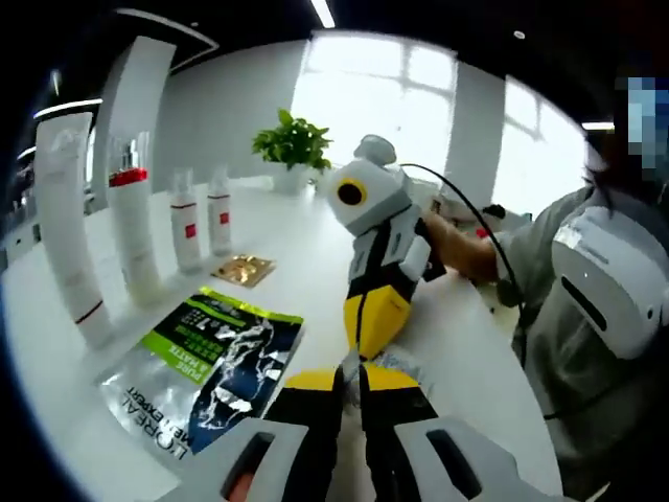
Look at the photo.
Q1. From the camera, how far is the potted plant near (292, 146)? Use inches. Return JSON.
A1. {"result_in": 32.6}

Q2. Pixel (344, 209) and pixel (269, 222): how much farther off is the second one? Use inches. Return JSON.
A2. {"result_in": 9.8}

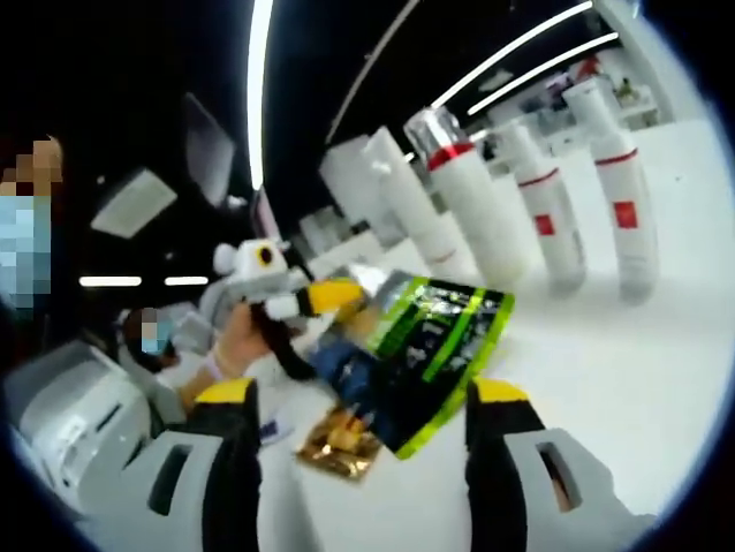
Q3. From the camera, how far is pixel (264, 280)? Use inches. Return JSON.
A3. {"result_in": 11.0}

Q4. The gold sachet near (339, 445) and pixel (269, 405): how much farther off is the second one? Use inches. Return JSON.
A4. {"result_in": 4.2}

